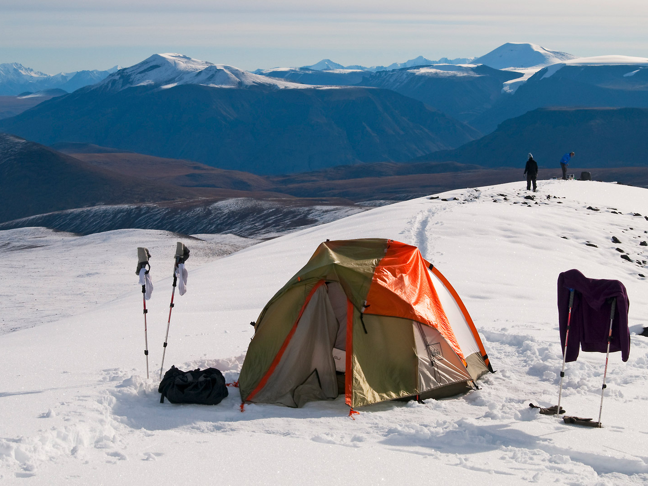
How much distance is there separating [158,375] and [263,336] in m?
1.83

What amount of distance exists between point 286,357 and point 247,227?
6426 cm

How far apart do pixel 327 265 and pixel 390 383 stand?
1.93 meters

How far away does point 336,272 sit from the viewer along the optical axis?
956cm

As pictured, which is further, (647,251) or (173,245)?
(173,245)

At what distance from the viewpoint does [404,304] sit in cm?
945

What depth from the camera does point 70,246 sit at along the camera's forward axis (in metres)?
51.3

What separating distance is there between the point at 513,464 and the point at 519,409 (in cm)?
179

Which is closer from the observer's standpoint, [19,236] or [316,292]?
[316,292]

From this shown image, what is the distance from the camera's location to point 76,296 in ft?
107

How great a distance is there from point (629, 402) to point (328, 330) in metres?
4.32

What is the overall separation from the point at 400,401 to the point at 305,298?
6.64 ft

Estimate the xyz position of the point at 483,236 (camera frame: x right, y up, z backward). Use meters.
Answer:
(5.72, 0.24, -23.30)

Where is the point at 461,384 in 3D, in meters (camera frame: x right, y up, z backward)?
(2.06, -2.12, -9.74)

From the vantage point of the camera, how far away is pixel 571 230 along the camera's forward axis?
999 inches

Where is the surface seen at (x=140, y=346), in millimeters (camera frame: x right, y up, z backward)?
(-3583, -2025, -12376)

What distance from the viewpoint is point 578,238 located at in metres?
24.4

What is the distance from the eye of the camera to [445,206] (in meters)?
29.8

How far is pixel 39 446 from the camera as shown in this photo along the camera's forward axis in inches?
278

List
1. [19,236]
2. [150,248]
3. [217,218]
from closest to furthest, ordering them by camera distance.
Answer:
[150,248] < [19,236] < [217,218]

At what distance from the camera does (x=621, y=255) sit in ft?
75.6

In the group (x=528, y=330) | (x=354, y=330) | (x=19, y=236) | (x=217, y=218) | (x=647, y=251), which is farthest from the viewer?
(x=217, y=218)

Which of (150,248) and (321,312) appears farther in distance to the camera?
(150,248)
